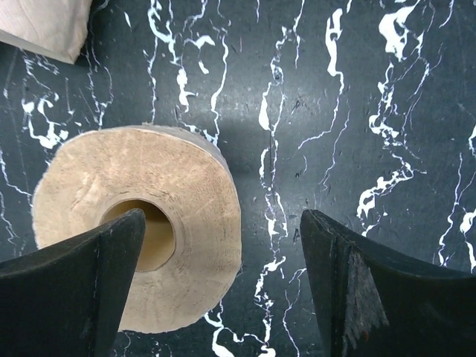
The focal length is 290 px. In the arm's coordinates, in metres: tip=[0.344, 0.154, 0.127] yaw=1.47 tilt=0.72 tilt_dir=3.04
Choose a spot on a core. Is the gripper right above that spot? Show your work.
Core: pixel (159, 241)
Spot straight below the gripper: (222, 211)
Offset right in the picture: about -0.036 m
Offset up in the picture: about -0.020 m
Picture right, in the arm's axes = (cos(yaw), sin(yaw)) = (cos(1.47), sin(1.47)) = (0.101, 0.995)
Picture up, in the arm's axes = (-sin(yaw), cos(yaw)) = (-0.995, 0.101)
Move = offset right * picture right + offset up * picture up = -0.036 * (0.101, 0.995) + (-0.020) * (-0.995, 0.101) = (0.016, -0.038) m
Goal = tip + move = (0.344, 0.154) + (0.016, -0.038) = (0.360, 0.116) m
Distance to move = sqrt(0.016^2 + (-0.038)^2) = 0.041 m
Lined up (within 0.02 m)? 0.041 >= 0.02, so no
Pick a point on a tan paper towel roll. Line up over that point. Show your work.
Tan paper towel roll: pixel (106, 172)
Spot straight below the gripper: (222, 211)
Offset right in the picture: about -0.058 m
Offset up in the picture: about 0.020 m
Picture right, in the arm's axes = (cos(yaw), sin(yaw)) = (cos(1.47), sin(1.47)) = (0.101, 0.995)
Picture up, in the arm's axes = (-sin(yaw), cos(yaw)) = (-0.995, 0.101)
Move = offset right * picture right + offset up * picture up = -0.058 * (0.101, 0.995) + 0.020 * (-0.995, 0.101) = (-0.026, -0.056) m
Goal = tip + move = (0.344, 0.154) + (-0.026, -0.056) = (0.318, 0.098) m
Distance to move = sqrt((-0.026)^2 + (-0.056)^2) = 0.062 m
Lined up already (within 0.02 m)? 0.062 >= 0.02, so no
